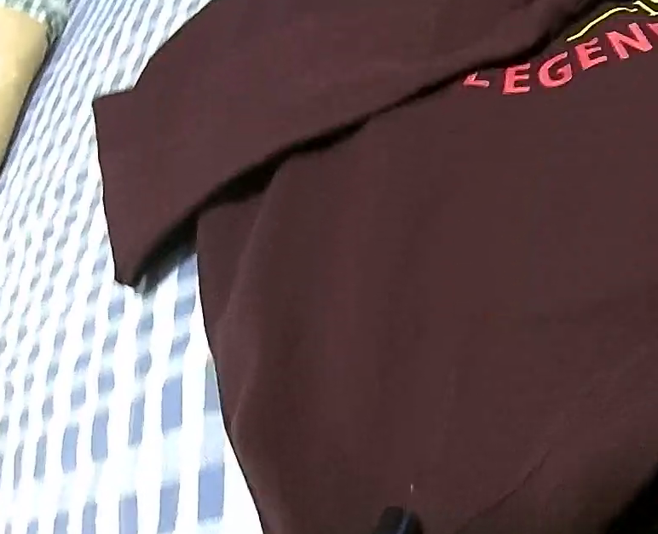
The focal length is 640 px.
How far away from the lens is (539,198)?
0.229 meters

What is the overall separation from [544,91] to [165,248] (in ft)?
0.736

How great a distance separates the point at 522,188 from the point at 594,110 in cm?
4.9

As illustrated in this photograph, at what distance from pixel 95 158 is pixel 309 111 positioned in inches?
10.54

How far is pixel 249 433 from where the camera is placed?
232 millimetres

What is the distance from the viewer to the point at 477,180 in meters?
0.248

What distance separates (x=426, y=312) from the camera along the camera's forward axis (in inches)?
8.88

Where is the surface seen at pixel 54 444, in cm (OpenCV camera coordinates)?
(-16.5, 9.5, 34.0)

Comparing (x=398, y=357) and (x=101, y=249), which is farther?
(x=101, y=249)

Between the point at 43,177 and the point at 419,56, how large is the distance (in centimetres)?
41.0

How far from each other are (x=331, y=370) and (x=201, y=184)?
144mm

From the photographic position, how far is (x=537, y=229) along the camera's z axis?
222 mm

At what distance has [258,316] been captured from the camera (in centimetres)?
26.7

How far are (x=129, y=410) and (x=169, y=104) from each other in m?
0.216

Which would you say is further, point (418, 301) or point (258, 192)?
point (258, 192)

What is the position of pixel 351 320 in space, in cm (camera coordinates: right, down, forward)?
(0.9, 2.0, 24.3)

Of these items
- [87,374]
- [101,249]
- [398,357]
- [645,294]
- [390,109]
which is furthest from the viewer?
[101,249]

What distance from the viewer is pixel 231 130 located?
0.350 meters

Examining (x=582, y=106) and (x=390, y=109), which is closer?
(x=582, y=106)

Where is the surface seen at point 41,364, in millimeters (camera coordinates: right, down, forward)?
(-194, 57, 391)

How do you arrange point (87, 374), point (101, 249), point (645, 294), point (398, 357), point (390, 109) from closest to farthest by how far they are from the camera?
1. point (645, 294)
2. point (398, 357)
3. point (390, 109)
4. point (87, 374)
5. point (101, 249)

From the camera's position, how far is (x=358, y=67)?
0.332 m

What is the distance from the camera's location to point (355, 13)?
377 mm
